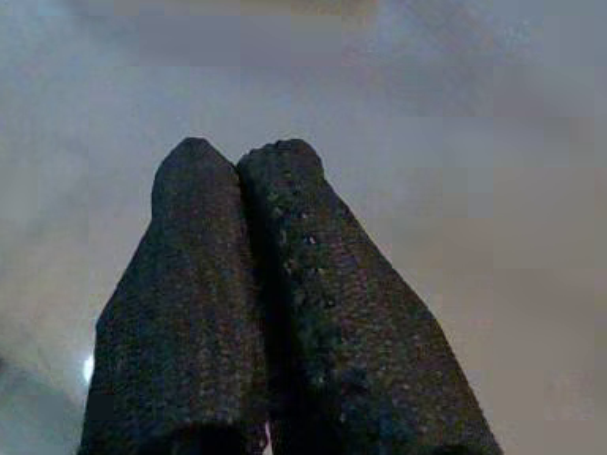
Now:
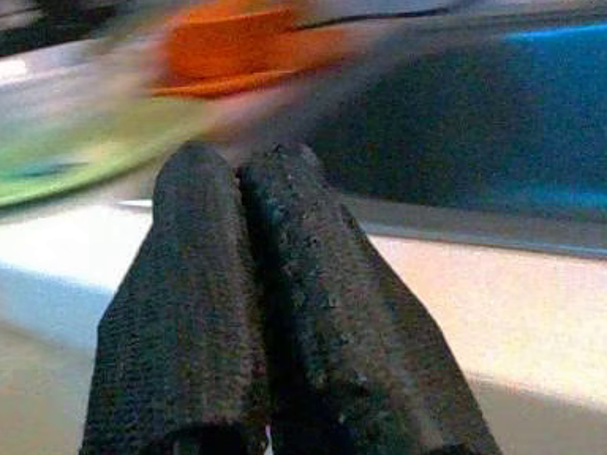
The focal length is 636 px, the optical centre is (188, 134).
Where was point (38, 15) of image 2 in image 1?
out of view
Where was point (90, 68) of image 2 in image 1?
out of view
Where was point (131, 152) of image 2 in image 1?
out of view
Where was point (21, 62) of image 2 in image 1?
out of view
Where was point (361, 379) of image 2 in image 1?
on the gripper
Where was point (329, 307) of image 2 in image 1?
on the gripper
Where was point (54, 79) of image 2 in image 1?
out of view
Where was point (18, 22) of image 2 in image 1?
out of view
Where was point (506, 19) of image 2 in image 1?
out of view
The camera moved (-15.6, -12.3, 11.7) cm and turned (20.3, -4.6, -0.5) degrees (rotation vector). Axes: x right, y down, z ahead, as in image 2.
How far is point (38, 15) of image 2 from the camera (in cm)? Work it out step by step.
Match in image 1: out of view, so can't triangulate
Depth by eye ≈ 82.9 cm
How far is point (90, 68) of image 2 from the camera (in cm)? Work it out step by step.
Match in image 1: out of view, so can't triangulate
Depth by eye ≈ 33.8 cm
